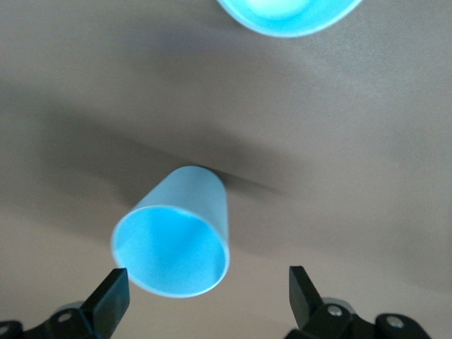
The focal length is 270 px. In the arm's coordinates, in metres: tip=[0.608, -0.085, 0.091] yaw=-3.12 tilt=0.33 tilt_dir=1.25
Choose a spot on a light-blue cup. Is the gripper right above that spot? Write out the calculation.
Light-blue cup: pixel (170, 241)
Spot straight below the gripper: (226, 194)
Offset right in the picture ≈ -0.044 m
Offset up in the picture ≈ -0.029 m
Picture right, in the arm's axes = (cos(yaw), sin(yaw)) = (cos(-3.12), sin(-3.12)) = (-1.000, -0.022)
Picture up, in the arm's axes = (-sin(yaw), cos(yaw)) = (0.022, -1.000)
Move = offset right × picture right + offset up × picture up = -0.044 × (-1.000, -0.022) + (-0.029) × (0.022, -1.000) = (0.043, 0.030) m
New position = tip + move = (0.608, -0.085) + (0.043, 0.030) = (0.651, -0.055) m
Length of the move = √(0.043² + 0.030²) = 0.052 m
Lined up (within 0.02 m)? 0.052 ≥ 0.02, so no
